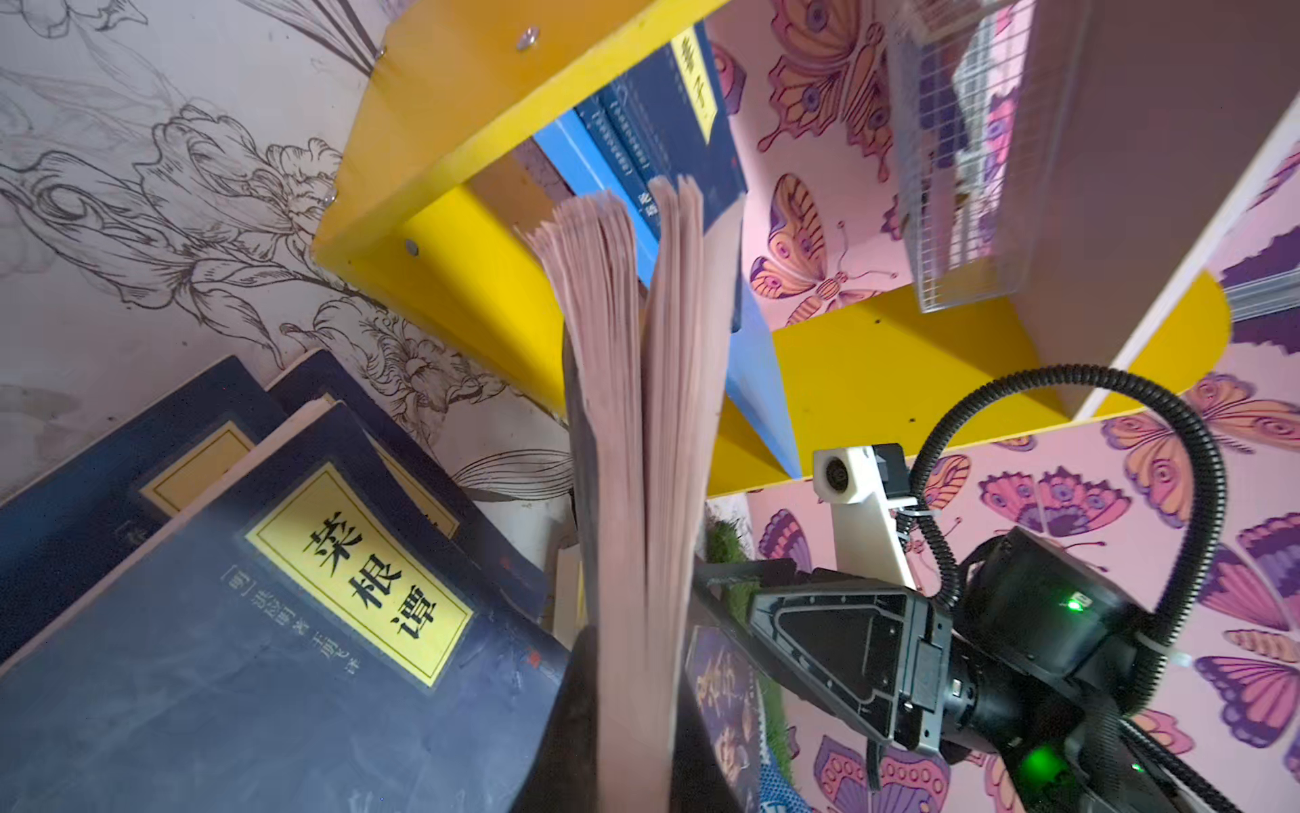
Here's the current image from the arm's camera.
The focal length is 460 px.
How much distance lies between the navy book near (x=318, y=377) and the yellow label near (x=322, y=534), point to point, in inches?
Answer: I'd say 2.8 inches.
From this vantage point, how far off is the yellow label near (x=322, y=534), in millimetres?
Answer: Approximately 160 millimetres.
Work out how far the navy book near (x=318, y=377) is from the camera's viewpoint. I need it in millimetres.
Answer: That's 198 millimetres.
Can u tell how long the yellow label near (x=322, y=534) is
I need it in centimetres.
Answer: That's around 9.0 centimetres.
